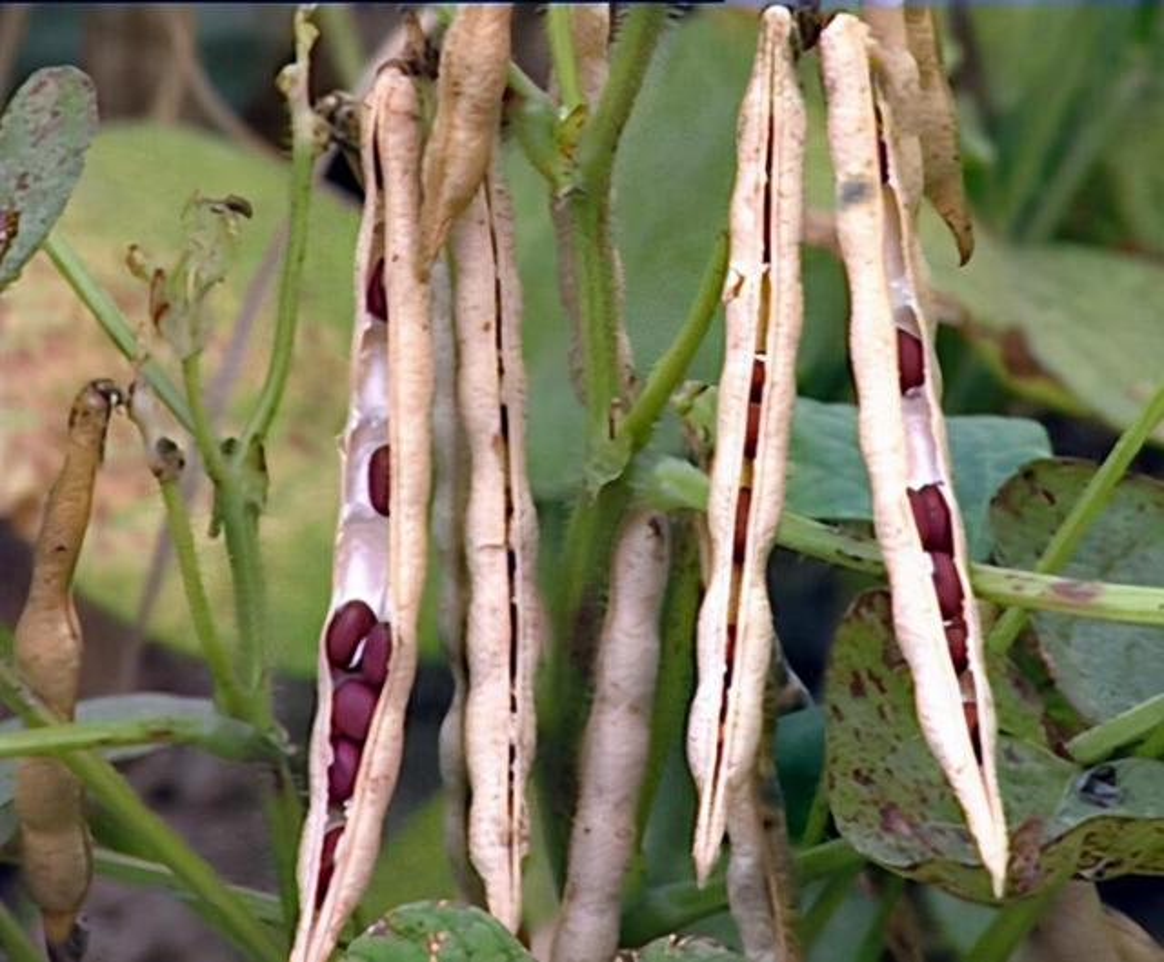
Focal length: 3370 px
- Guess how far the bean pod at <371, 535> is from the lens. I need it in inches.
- Roughly 13.6 inches.
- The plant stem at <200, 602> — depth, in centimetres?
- About 38.5 centimetres.
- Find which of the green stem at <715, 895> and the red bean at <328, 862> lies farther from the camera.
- The green stem is further away.
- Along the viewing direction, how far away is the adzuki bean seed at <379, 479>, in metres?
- The adzuki bean seed at <379, 479> sits about 0.347 metres away.
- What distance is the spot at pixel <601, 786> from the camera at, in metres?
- Around 0.377 metres.
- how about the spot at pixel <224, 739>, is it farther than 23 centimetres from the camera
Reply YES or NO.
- YES
